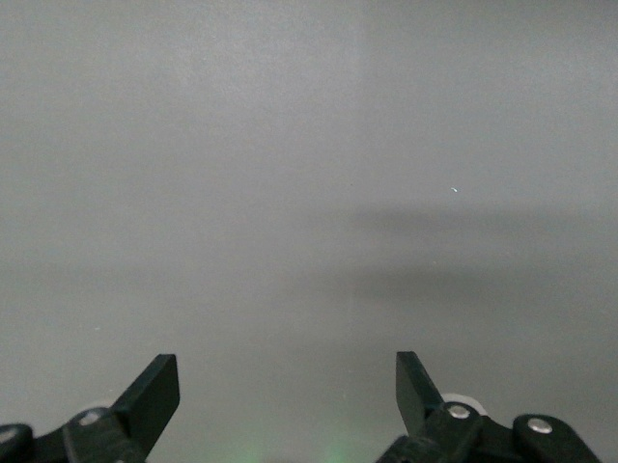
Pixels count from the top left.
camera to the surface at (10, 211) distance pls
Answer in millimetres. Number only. 513
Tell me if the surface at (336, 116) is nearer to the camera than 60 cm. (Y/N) Y
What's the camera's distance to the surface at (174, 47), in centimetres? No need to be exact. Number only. 44
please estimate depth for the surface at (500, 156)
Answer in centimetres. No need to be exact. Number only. 46
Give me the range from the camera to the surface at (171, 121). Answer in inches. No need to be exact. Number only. 18
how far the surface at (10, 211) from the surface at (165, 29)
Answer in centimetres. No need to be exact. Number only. 33
